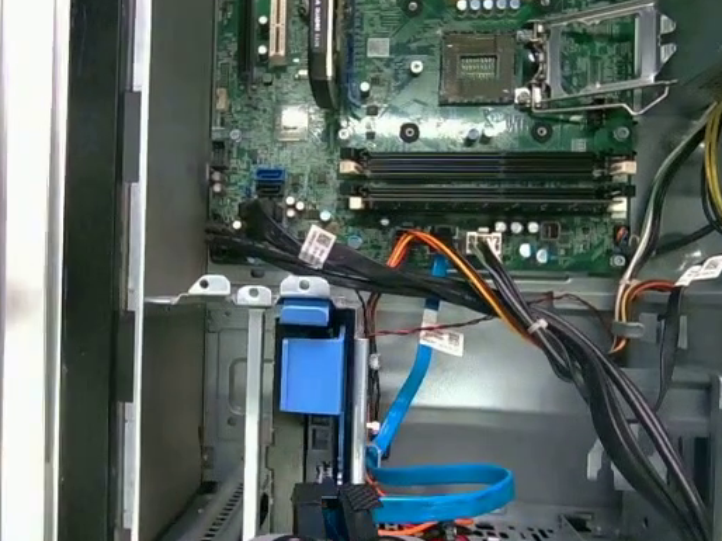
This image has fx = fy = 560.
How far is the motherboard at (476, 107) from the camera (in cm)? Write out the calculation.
True size ≈ 24.5 cm
Opposite edges: (214, 97), (635, 114)
Size in pixels = sqrt((635 - 214)^2 + (114 - 97)^2) = 421 px
Depth = focal length * true size / size in pixels = 560 * 24.5 / 421 = 32.6 cm
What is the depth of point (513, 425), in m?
0.34
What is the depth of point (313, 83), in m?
0.28
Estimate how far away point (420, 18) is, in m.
0.33
